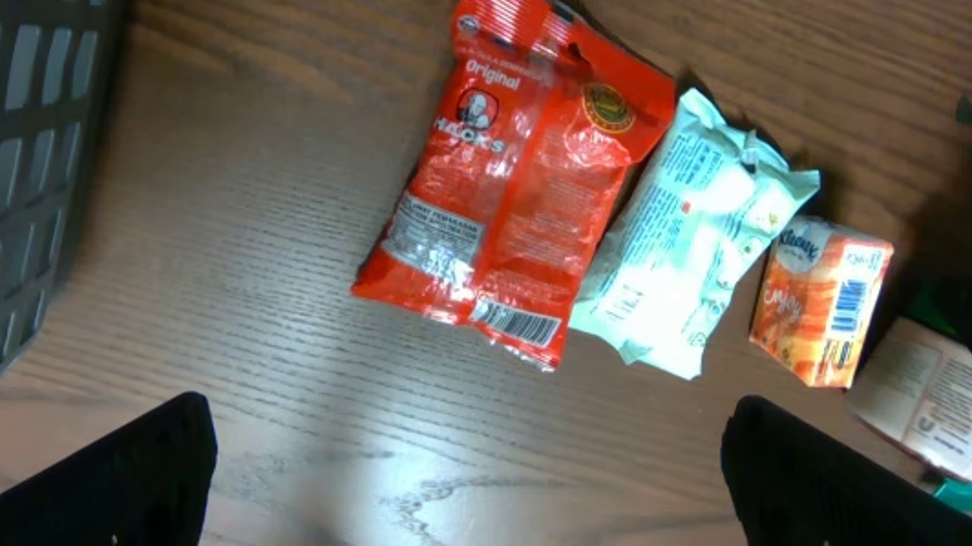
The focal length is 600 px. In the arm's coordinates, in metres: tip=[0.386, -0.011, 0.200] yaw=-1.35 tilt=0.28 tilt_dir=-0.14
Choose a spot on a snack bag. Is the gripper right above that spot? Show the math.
Snack bag: pixel (556, 106)
Spot straight below the gripper: (421, 217)
Gap right in the picture ≈ 0.058 m
Gap up in the picture ≈ 0.049 m
Picture right, in the arm's axes = (cos(yaw), sin(yaw)) = (cos(-1.35), sin(-1.35)) = (0.219, -0.976)
Picture up, in the arm's axes = (-sin(yaw), cos(yaw)) = (0.976, 0.219)
Move = gap right * picture right + gap up * picture up = 0.058 * (0.219, -0.976) + 0.049 * (0.976, 0.219) = (0.061, -0.046) m
Target = tip + move = (0.386, -0.011) + (0.061, -0.046) = (0.447, -0.057) m
Length of the move = sqrt(0.061^2 + (-0.046)^2) = 0.076 m
Lined up (within 0.02 m)? 0.076 >= 0.02, so no
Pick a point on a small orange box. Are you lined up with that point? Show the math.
Small orange box: pixel (828, 262)
Spot straight below the gripper: (421, 217)
Gap right in the picture ≈ 0.186 m
Gap up in the picture ≈ -0.019 m
Picture right, in the arm's axes = (cos(yaw), sin(yaw)) = (cos(-1.35), sin(-1.35)) = (0.219, -0.976)
Picture up, in the arm's axes = (-sin(yaw), cos(yaw)) = (0.976, 0.219)
Move = gap right * picture right + gap up * picture up = 0.186 * (0.219, -0.976) + (-0.019) * (0.976, 0.219) = (0.022, -0.186) m
Target = tip + move = (0.386, -0.011) + (0.022, -0.186) = (0.408, -0.197) m
Length of the move = sqrt(0.022^2 + (-0.186)^2) = 0.187 m
Lined up (within 0.02 m)? 0.187 >= 0.02, so no
